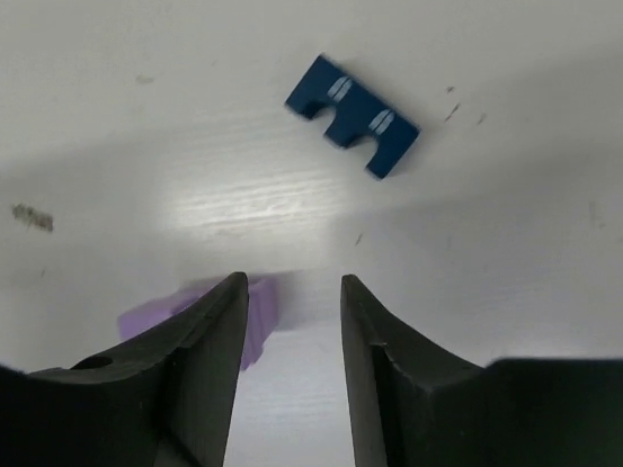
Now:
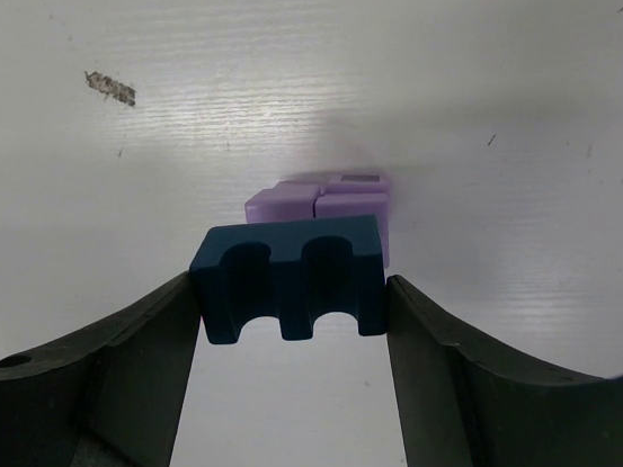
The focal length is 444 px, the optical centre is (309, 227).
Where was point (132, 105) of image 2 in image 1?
[51, 230]
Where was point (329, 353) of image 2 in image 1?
[242, 455]
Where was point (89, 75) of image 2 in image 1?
[15, 208]
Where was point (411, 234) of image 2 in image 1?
[301, 330]
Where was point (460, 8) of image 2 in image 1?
[312, 130]
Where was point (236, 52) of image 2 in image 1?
[133, 180]
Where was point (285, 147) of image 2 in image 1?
[181, 258]
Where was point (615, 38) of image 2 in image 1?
[446, 144]
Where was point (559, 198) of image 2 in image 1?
[429, 287]
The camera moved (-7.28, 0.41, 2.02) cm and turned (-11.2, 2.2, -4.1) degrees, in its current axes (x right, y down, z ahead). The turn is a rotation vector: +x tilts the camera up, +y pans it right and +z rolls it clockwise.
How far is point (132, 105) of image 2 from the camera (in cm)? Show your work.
In image 1: (51, 230)
Lens distortion: small
Without the rotation = (51, 230) rotated by (11.2, -2.2, 4.1) degrees = (25, 121)
Shift in x = 25 - 132 = -107 px
Pixels from centre = 25 - 309 = -284 px
Depth = (focal length * move right - pixels from centre * move ahead) / shift = (444 * (-7.28) - (-284) * 2.02) / (-107) = (-3232.32 - (-573.68)) / (-107) = -2658.64 / (-107) = 24.8 cm
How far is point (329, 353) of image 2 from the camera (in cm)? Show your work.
In image 1: (242, 455)
Lens distortion: small
Without the rotation = (242, 455) rotated by (11.2, -2.2, 4.1) degrees = (218, 350)
Shift in x = 218 - 329 = -111 px
Pixels from centre = 218 - 309 = -91 px
Depth = (focal length * move right - pixels from centre * move ahead) / shift = (444 * (-7.28) - (-91) * 2.02) / (-111) = (-3232.32 - (-183.82)) / (-111) = -3048.5 / (-111) = 27.5 cm
